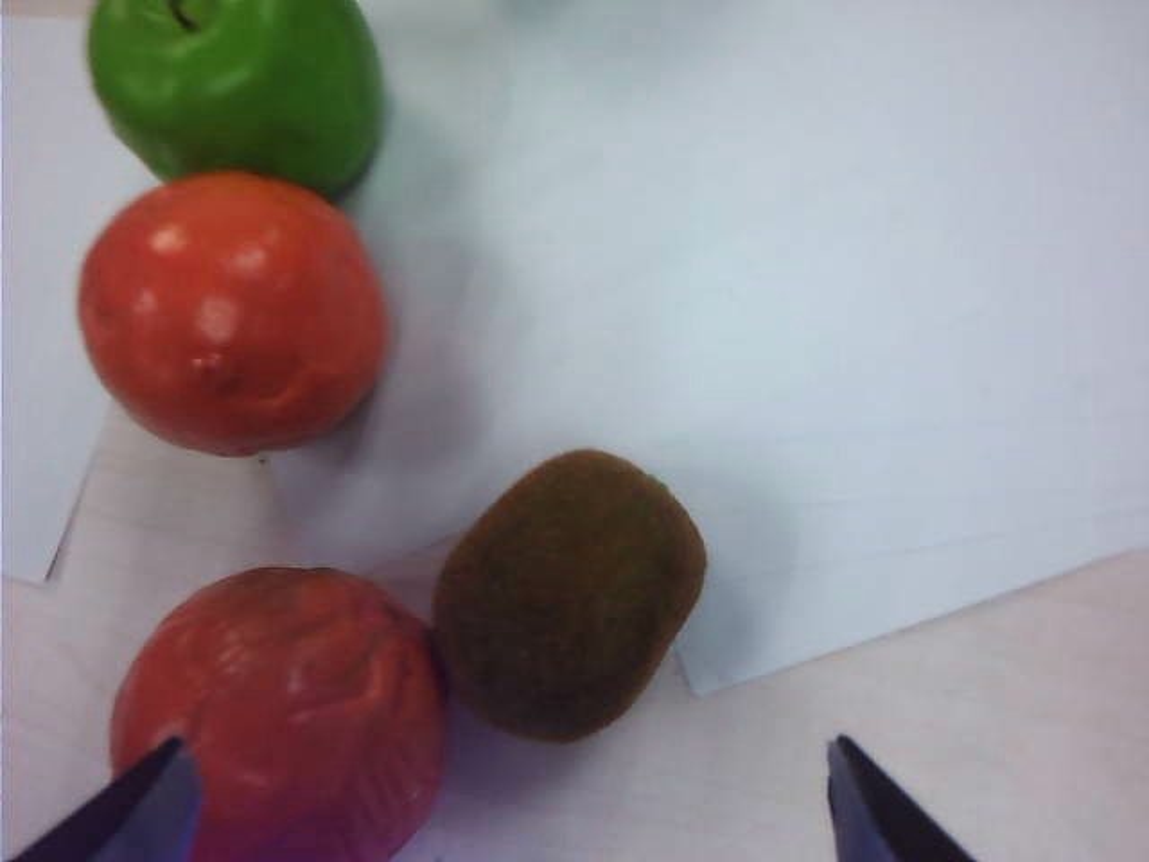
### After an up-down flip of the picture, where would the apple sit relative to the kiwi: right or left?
left

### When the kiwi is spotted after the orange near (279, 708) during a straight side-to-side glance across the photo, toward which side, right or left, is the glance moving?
right

